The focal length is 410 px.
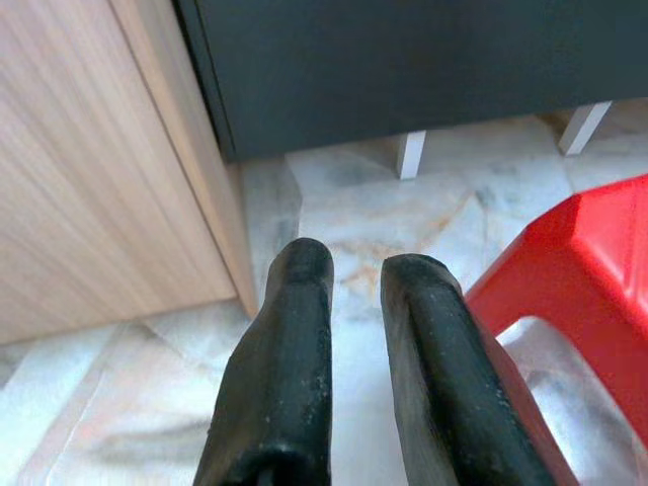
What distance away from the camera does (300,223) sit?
2.745 ft

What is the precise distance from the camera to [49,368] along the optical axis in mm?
676

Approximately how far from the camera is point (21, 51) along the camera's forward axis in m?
0.292

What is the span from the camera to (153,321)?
2.359ft

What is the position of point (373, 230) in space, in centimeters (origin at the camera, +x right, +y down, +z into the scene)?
(9.3, -2.5, 82.3)

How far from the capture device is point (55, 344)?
697 millimetres

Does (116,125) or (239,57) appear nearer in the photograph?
(116,125)

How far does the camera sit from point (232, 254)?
554mm

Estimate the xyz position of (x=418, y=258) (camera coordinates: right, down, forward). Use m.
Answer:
(0.020, 0.003, 0.091)

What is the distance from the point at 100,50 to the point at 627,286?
395mm

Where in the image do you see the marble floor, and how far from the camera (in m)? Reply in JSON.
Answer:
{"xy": [344, 219], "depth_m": 0.842}

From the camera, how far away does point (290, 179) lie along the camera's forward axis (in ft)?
2.974

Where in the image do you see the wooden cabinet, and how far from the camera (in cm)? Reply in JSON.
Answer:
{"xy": [92, 152], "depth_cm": 37.1}

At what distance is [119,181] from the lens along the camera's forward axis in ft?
1.328

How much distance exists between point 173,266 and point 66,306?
0.166m

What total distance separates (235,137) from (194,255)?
0.185 meters

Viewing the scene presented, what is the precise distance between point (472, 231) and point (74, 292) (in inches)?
26.97

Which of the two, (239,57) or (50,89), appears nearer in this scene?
(50,89)
